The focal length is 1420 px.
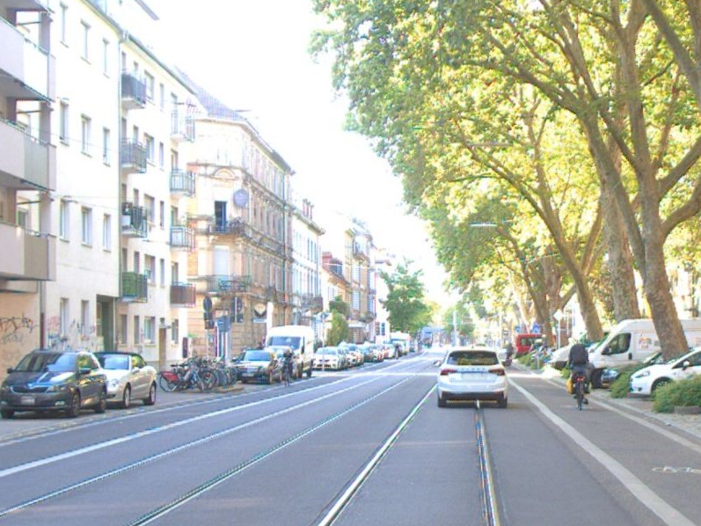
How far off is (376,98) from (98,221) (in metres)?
12.6

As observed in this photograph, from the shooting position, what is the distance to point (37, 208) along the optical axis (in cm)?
5074

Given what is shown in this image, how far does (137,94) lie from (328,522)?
51.7 m

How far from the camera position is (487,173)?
237ft

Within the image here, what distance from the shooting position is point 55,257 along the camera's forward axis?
47501 millimetres

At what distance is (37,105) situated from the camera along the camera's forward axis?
2007 inches

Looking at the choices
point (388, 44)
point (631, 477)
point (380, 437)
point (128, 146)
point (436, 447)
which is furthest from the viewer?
point (128, 146)

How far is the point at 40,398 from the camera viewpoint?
3182cm

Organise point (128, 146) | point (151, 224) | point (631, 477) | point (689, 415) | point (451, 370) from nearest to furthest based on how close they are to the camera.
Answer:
1. point (631, 477)
2. point (689, 415)
3. point (451, 370)
4. point (128, 146)
5. point (151, 224)

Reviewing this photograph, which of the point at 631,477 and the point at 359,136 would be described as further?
the point at 359,136

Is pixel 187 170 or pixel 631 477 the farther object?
pixel 187 170

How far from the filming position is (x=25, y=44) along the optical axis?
44.6m

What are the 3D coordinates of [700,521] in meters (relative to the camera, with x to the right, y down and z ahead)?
(3.07, 2.16, 12.18)

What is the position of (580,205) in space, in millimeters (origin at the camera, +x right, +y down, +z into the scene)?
(11716, -2804, 71742)

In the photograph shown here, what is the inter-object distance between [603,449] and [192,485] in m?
7.10

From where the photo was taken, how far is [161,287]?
70.1 m

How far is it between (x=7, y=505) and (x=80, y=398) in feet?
63.4

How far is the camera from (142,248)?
66.4 meters

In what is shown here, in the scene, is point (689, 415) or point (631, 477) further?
point (689, 415)

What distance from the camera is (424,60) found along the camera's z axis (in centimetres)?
4372

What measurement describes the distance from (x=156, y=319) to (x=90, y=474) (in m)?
52.7

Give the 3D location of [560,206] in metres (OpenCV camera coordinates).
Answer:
(10.32, -2.67, 69.54)

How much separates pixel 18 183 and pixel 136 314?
763 inches
